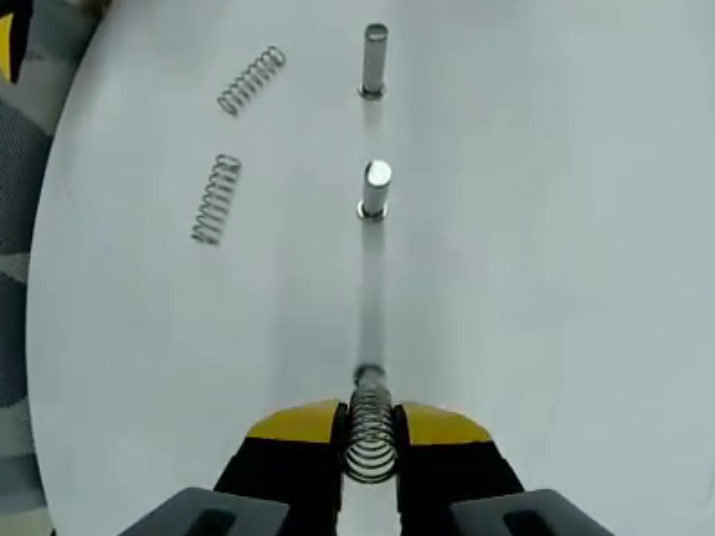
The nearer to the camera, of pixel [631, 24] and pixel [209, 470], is pixel [209, 470].
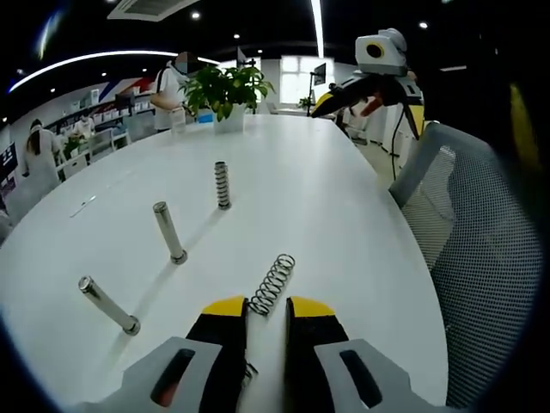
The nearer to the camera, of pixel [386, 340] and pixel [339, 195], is pixel [386, 340].
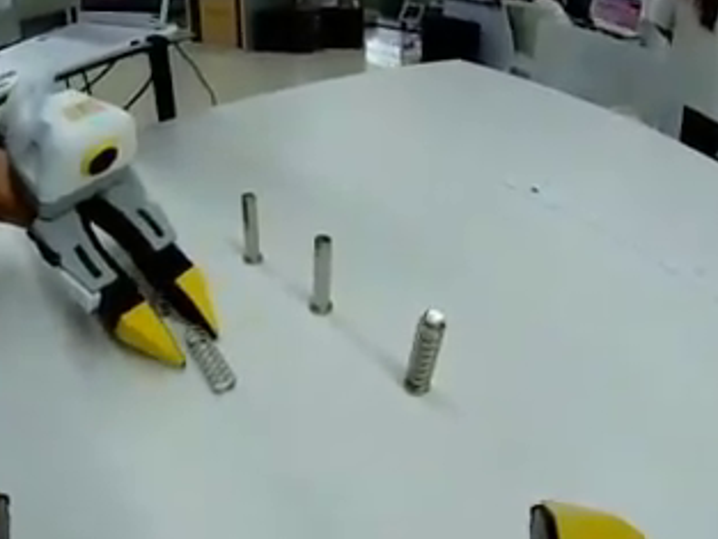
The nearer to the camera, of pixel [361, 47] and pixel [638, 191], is pixel [638, 191].
